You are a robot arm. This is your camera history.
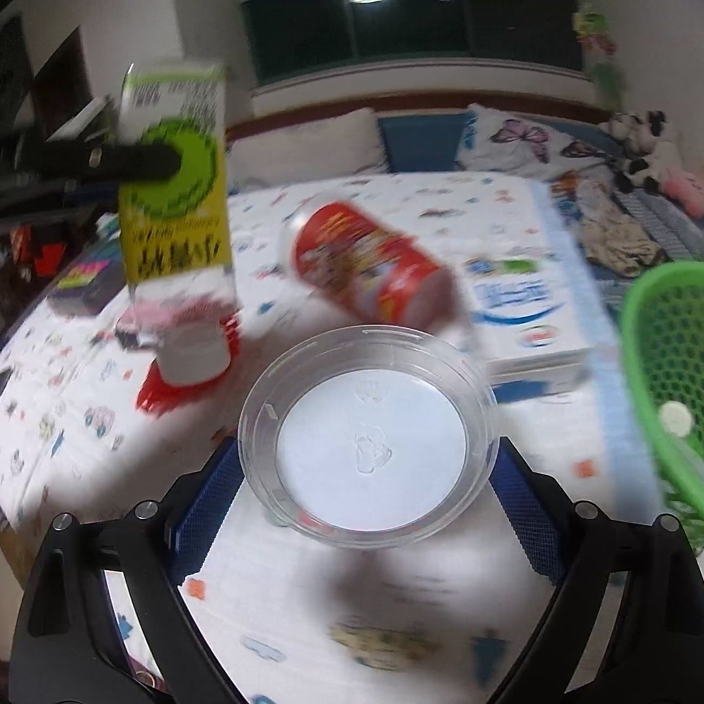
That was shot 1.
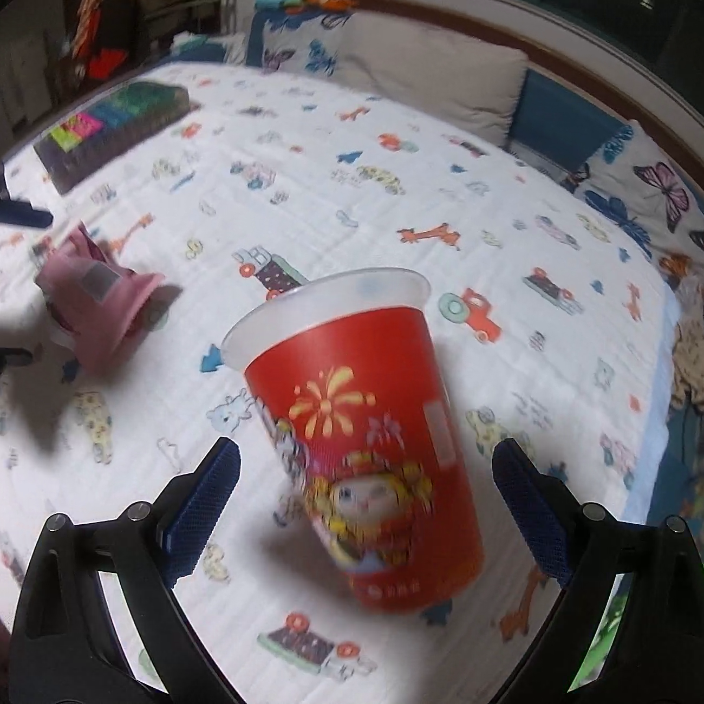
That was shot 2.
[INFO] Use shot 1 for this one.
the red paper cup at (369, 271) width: 6.4 centimetres
